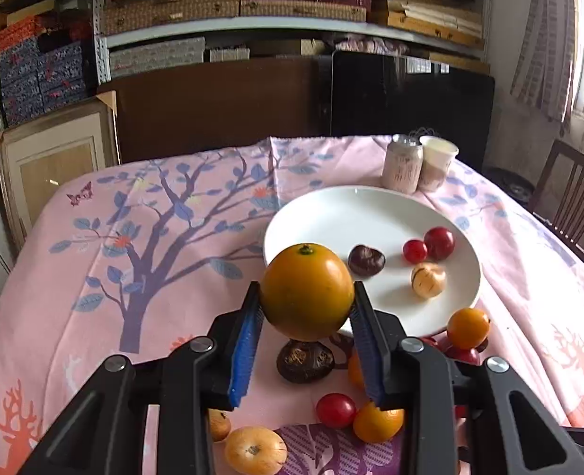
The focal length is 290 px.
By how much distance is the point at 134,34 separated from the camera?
76.7 centimetres

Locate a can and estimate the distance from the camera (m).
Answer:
[401, 165], 0.435 m

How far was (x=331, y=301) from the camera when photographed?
0.099 metres

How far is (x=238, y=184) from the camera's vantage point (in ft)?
1.566

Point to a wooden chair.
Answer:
(579,205)

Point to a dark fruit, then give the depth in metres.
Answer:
(367, 260), 0.310 metres

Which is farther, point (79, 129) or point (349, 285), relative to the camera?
point (79, 129)

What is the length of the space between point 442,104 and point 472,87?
0.732ft

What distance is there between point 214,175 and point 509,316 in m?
0.497

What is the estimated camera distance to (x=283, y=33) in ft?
3.356

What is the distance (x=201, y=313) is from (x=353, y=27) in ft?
4.021

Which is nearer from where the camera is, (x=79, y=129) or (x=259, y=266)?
(x=259, y=266)

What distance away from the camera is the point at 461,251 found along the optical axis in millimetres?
323

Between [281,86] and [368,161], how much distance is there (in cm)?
67.0

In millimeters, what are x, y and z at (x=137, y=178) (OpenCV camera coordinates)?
(-287, -104, 477)

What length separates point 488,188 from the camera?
46.6 cm

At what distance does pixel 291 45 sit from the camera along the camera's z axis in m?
1.012

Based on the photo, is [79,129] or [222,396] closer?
[222,396]

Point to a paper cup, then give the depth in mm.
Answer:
[436, 162], 436 mm

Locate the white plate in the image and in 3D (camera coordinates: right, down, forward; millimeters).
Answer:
(348, 219), at (77, -24, 395)

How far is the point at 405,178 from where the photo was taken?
0.446 meters

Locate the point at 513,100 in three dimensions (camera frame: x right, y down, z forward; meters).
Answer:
(1.163, -0.703, 1.077)
